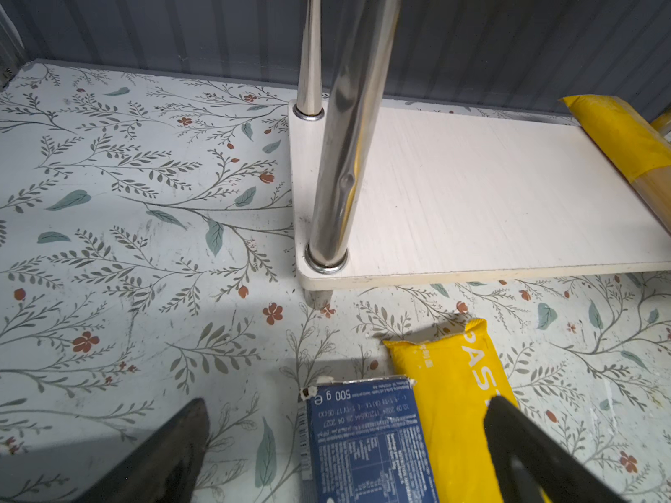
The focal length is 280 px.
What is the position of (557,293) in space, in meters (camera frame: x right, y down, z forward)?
(0.236, 0.042, 0.289)

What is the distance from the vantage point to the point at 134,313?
219 millimetres

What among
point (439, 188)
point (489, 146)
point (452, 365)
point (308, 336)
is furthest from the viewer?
point (489, 146)

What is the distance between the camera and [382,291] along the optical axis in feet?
0.854

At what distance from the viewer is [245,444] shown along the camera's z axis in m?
0.185

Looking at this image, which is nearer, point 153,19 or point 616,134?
point 616,134

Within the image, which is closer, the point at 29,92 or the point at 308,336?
the point at 308,336

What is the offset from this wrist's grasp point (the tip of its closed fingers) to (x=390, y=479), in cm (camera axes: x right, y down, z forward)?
(2.7, 7.0, 6.2)

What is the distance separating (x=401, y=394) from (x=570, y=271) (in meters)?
0.177

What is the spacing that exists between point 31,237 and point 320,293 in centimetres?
24.0

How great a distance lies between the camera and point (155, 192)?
28.1 centimetres

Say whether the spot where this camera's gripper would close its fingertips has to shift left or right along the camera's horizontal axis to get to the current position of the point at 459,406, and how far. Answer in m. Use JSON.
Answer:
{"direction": "right", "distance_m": 0.081}

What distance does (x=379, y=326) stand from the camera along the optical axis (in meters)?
0.241

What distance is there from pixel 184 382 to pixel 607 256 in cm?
35.1

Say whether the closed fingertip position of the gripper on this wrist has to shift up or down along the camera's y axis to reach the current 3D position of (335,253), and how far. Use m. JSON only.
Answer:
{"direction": "up", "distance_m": 0.049}

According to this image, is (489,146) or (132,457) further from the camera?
(489,146)

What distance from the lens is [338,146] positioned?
0.395 ft

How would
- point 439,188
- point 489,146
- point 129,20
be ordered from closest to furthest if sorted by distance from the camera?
point 439,188 → point 489,146 → point 129,20

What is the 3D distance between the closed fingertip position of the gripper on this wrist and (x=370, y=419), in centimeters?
9.1

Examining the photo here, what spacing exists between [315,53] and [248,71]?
0.253 meters

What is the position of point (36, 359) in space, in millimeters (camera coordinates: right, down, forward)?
(-199, 67, 195)

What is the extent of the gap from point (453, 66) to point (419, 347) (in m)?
0.461

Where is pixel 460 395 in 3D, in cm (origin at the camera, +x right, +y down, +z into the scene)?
(8.7, 9.4, 19.2)

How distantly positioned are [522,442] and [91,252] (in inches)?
11.99

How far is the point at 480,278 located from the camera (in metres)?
0.214

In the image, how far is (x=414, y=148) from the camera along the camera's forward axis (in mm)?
277

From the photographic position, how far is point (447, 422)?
0.184 m
